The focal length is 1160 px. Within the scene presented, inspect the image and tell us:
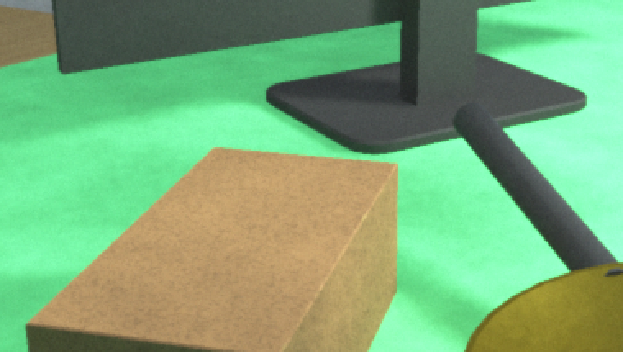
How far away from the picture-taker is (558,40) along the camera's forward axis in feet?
3.633

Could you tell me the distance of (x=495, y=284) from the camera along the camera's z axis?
634mm

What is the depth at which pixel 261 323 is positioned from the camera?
1.446 feet

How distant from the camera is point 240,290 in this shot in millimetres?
466

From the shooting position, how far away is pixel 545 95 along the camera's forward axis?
0.913 metres

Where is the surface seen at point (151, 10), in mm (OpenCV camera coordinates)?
(-109, -113, 786)

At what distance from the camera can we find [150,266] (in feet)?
1.603

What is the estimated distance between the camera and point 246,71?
102.4cm

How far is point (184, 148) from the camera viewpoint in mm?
842

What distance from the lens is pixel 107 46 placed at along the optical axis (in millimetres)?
779
